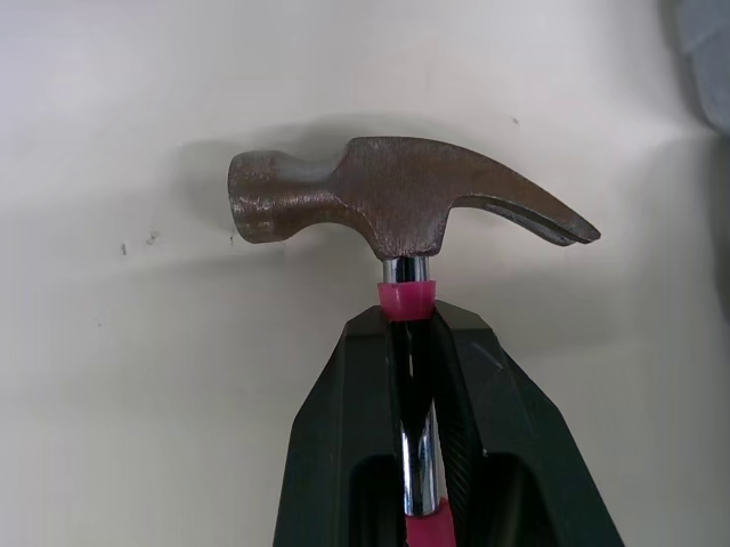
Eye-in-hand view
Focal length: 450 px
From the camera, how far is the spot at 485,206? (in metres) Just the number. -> 0.095
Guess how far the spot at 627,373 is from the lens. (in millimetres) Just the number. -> 114
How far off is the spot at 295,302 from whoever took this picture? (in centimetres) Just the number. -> 11.0
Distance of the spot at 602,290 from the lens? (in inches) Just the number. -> 4.5
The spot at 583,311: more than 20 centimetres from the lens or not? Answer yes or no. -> no
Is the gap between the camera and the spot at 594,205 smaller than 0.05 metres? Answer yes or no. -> no
